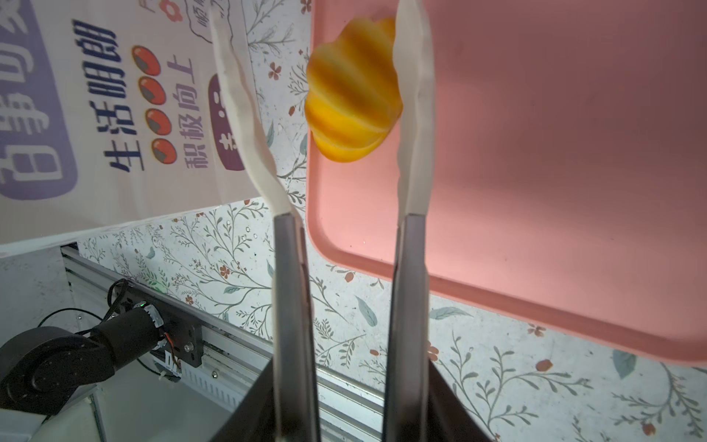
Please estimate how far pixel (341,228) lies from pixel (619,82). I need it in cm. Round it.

19 cm

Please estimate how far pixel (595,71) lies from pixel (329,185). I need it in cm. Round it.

18 cm

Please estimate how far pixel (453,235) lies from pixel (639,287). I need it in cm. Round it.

10 cm

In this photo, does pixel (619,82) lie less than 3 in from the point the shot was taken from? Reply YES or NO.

NO

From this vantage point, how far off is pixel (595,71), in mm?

133 mm

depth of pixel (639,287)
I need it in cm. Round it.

14 cm

